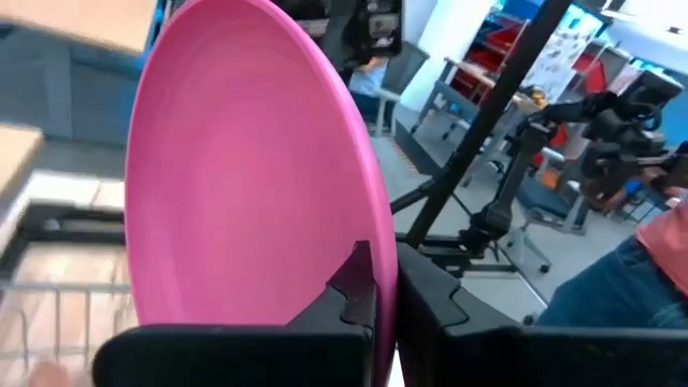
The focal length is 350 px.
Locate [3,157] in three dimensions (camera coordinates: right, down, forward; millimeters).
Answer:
(-655, -75, 657)

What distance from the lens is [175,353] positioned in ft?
0.113

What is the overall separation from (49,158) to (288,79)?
2215 mm

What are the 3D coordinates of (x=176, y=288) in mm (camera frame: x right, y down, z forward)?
(-96, 52, 195)

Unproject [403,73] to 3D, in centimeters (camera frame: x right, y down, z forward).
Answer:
(44.0, -96.3, 271.3)

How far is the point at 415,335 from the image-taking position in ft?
0.228

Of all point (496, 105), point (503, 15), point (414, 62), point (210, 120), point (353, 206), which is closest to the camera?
point (353, 206)

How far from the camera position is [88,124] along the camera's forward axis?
204.4 cm

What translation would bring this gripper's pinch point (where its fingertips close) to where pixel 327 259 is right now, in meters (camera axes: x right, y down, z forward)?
(-0.017, 0.004, 0.018)

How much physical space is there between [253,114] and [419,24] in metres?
4.475

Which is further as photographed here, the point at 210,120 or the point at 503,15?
the point at 503,15

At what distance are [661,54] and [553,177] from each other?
8.720 ft

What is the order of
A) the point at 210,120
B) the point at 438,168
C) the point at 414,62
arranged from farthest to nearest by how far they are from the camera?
the point at 438,168 > the point at 414,62 > the point at 210,120

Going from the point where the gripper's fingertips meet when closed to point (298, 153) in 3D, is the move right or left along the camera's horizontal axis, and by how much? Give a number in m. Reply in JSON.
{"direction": "left", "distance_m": 0.030}

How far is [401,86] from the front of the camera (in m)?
2.739

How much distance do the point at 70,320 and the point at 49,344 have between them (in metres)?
0.036

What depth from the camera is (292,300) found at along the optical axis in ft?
0.461

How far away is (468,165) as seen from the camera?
0.720m

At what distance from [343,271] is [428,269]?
20 mm

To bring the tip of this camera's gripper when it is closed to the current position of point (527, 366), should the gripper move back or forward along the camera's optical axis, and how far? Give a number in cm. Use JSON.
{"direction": "back", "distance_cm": 7.4}

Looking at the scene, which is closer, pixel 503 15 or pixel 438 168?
pixel 438 168

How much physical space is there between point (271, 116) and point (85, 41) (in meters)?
1.798

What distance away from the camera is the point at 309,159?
0.437 ft

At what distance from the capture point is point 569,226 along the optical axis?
234.6cm

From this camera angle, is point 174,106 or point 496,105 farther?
point 496,105

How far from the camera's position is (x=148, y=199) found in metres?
0.205

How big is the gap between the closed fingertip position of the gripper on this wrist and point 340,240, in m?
0.019
